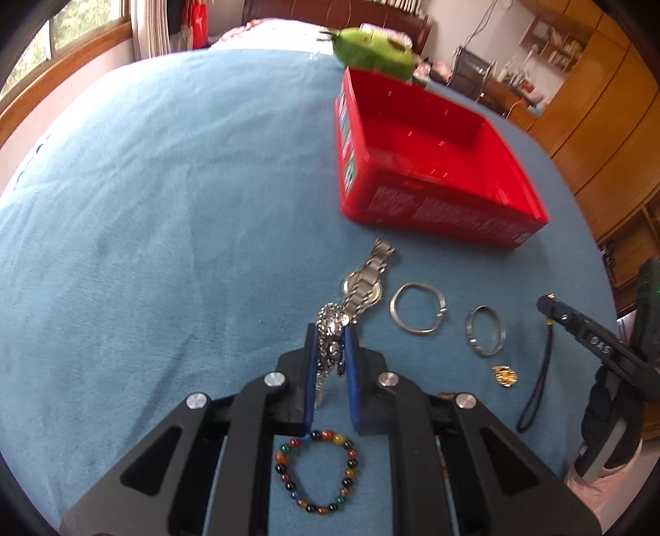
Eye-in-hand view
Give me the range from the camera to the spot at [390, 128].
31.8 cm

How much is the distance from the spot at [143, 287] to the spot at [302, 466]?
17.3 cm

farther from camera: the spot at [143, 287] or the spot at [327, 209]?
The spot at [327, 209]

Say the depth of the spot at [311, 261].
19.8 cm

